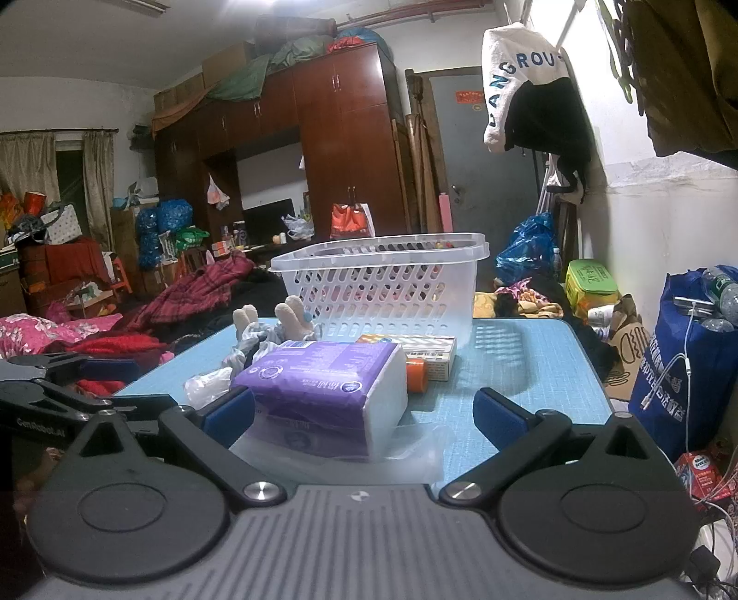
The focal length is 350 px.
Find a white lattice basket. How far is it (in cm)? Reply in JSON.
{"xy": [382, 286], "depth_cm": 41.1}
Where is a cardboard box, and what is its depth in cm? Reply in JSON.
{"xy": [429, 352], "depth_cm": 37.1}
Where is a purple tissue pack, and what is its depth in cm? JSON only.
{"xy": [323, 383], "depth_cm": 22.1}
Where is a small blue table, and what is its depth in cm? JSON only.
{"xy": [534, 369], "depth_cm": 34.9}
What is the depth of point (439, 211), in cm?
278.7
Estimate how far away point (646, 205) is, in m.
0.71
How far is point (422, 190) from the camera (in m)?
2.72
